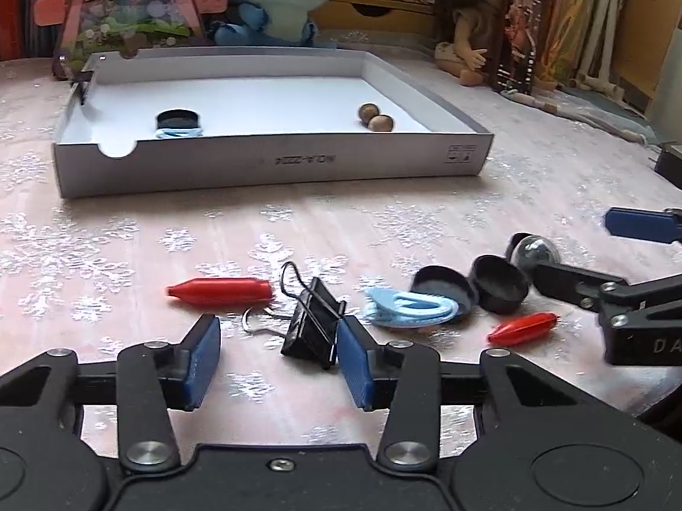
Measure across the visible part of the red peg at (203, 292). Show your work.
Physical span: about 4.6 cm
Endpoints: (166, 293), (272, 291)
Span in pixels = sqrt((272 - 166)^2 + (293 - 291)^2) = 106 px
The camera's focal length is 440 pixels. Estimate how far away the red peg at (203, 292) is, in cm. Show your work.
Depth = focal length * physical span / span in pixels = 440 * 4.6 / 106 = 19.1 cm
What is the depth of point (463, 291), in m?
0.206
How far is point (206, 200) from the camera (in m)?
0.254
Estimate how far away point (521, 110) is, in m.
0.495
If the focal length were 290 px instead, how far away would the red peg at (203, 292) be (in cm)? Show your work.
Depth = focal length * physical span / span in pixels = 290 * 4.6 / 106 = 12.6 cm
